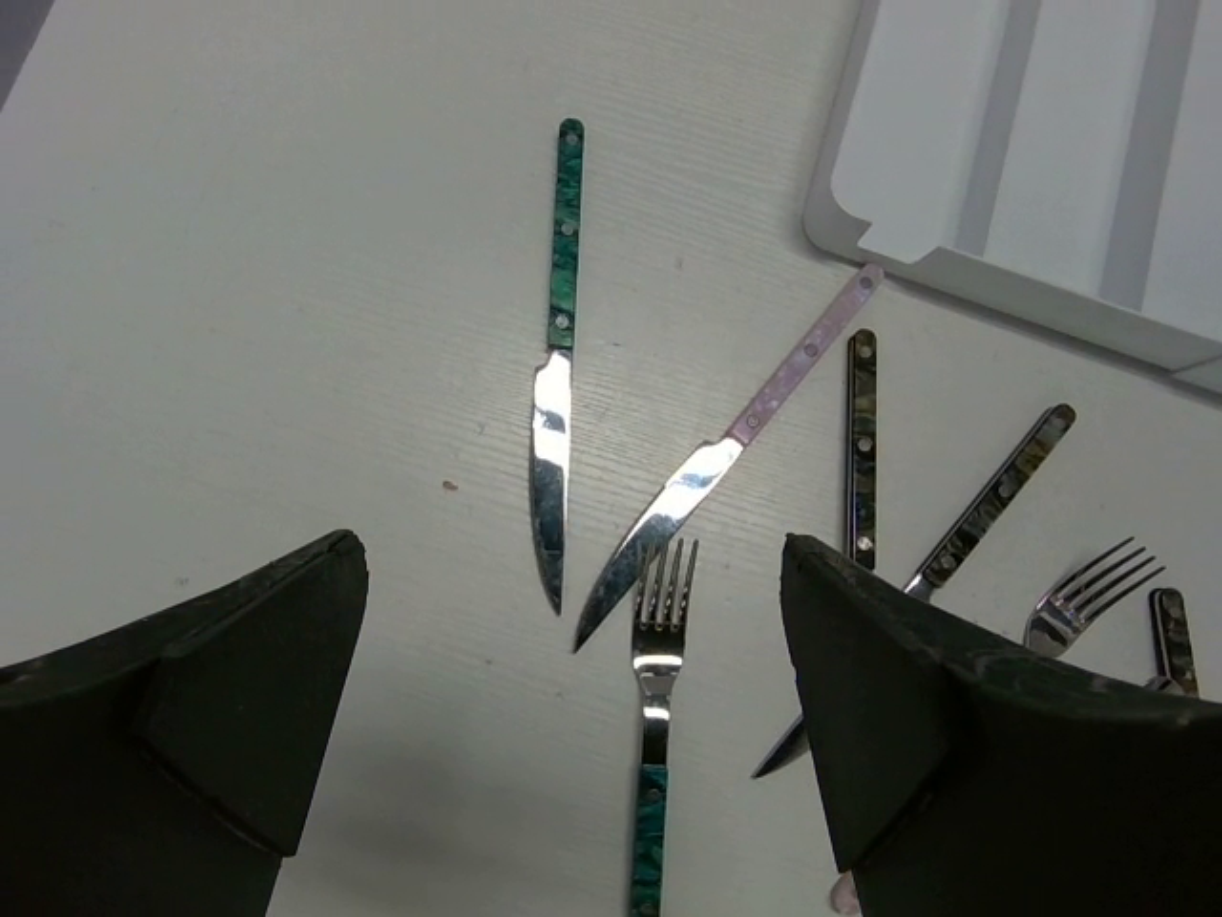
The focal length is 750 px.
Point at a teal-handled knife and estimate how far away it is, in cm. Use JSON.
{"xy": [554, 377], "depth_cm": 34.7}
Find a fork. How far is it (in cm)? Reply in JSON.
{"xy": [1075, 602], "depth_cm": 35.7}
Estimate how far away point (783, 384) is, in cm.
35.8
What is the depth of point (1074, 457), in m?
0.369
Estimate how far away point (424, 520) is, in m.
0.334
